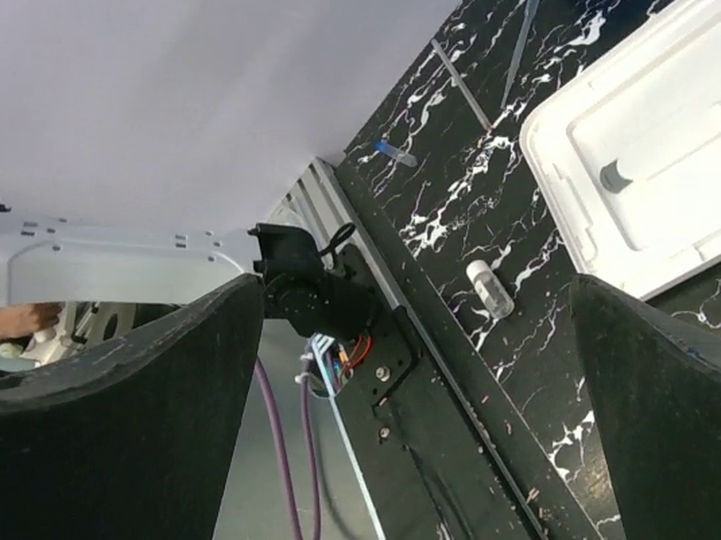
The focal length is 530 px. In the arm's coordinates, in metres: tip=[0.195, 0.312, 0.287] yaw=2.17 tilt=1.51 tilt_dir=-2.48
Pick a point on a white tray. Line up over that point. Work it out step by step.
White tray: at (702, 136)
Going straight down, the gripper lands at: (719, 445)
Error right in the image ~ 0.056 m, after correcting for the viewing angle (in raw pixels, the point is left of the landing spot)
Error up in the image ~ 0.209 m
Image right, in the arm's axes = (cos(yaw), sin(yaw)) = (cos(2.17), sin(2.17)) = (-0.564, 0.826)
Image up, in the arm's axes = (-sin(yaw), cos(yaw)) = (-0.826, -0.564)
Move = error right * image right + error up * image up = 0.056 * (-0.564, 0.826) + 0.209 * (-0.826, -0.564) = (-0.204, -0.072) m
New position = tip + move = (0.195, 0.312) + (-0.204, -0.072) = (-0.009, 0.240) m
Length of the move = sqrt((-0.204)**2 + (-0.072)**2) = 0.216 m
Lined up already (within 0.02 m)? 0.216 >= 0.02, so no
